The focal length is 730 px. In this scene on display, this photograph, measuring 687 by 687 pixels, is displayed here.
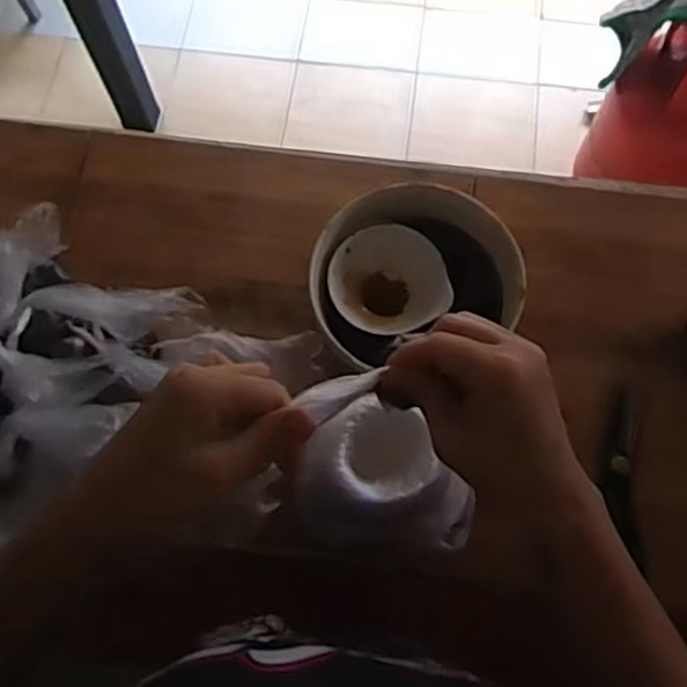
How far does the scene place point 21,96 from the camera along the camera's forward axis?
66.19 inches

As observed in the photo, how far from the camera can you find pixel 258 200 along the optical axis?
2.540ft

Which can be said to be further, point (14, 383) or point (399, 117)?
point (399, 117)

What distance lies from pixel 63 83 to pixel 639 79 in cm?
129.8

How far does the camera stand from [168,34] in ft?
5.75

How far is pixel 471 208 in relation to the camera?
24.80 inches

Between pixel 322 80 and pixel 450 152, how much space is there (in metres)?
0.35

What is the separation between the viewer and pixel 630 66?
1265 millimetres

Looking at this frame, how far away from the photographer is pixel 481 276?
25.14 inches

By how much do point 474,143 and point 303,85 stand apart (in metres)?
0.43

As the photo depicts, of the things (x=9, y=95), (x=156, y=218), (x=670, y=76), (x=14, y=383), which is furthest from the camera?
(x=9, y=95)

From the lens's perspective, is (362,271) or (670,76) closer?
(362,271)

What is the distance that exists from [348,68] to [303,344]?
4.116 feet

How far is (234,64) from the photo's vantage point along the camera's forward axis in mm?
1751

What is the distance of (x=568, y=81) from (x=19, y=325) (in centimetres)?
144.2

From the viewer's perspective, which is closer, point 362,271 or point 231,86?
point 362,271

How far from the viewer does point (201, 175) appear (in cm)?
78.4

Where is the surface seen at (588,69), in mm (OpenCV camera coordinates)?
(564, -631, 1680)

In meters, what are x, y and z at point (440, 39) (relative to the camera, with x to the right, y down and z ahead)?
(0.236, -0.741, 1.778)

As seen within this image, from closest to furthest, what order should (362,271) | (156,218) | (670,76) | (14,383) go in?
(14,383) → (362,271) → (156,218) → (670,76)

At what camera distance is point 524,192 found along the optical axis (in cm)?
72.9

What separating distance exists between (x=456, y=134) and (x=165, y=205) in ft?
3.55

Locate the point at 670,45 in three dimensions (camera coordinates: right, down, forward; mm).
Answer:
(536, -489, 1195)
